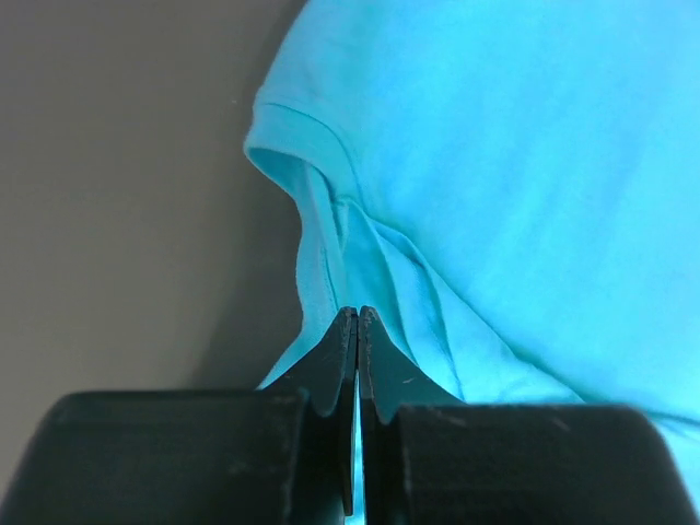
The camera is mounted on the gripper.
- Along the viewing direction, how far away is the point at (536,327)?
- 20.4cm
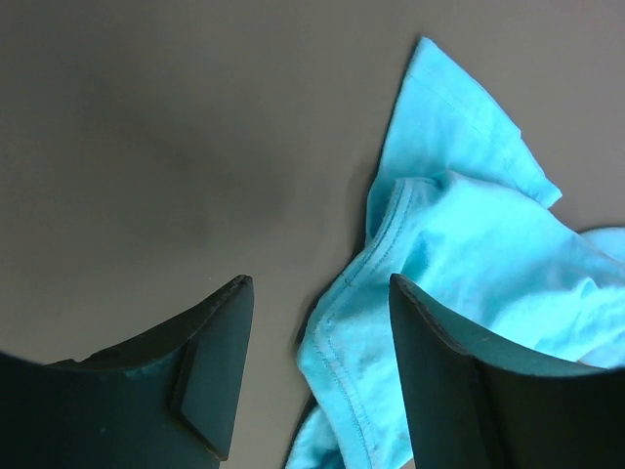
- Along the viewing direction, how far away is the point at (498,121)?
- 22.5cm
